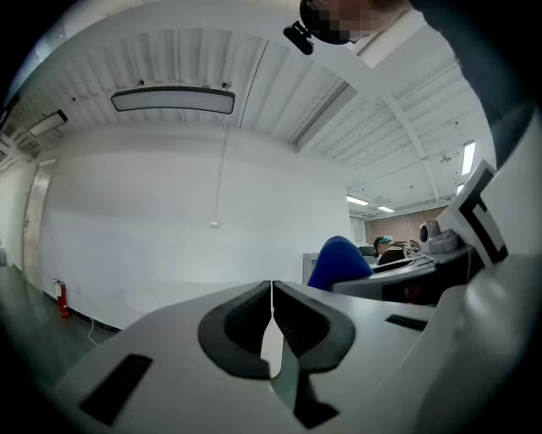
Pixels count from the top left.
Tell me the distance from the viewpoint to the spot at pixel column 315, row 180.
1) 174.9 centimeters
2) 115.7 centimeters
1
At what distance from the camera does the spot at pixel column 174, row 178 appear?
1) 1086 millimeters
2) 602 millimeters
1
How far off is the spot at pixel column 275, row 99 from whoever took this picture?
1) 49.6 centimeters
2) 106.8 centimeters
2
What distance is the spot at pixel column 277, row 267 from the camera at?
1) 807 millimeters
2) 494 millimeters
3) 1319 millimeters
3
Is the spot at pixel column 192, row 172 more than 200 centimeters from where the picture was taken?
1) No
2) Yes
1
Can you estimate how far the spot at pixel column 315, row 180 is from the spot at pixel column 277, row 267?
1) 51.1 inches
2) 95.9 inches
1
